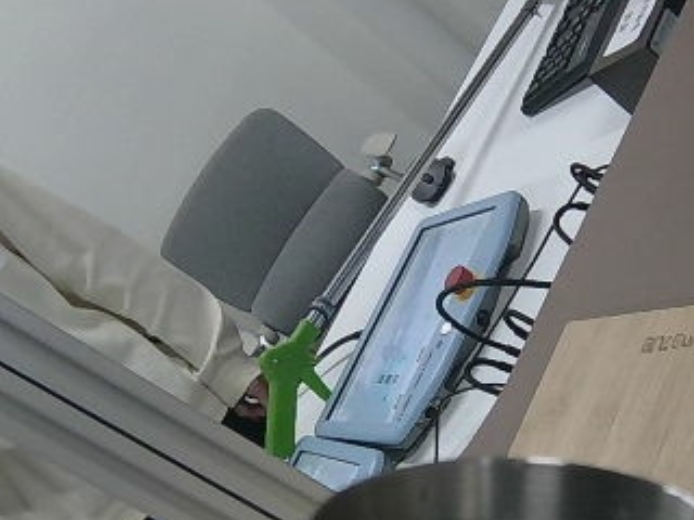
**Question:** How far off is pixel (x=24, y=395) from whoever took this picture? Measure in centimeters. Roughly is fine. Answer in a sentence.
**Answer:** Measured from the camera, pixel (x=24, y=395) is 53 cm away.

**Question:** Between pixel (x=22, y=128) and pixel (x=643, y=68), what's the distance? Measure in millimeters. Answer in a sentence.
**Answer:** Pixel (x=643, y=68) lies at a distance from pixel (x=22, y=128) of about 1920 mm.

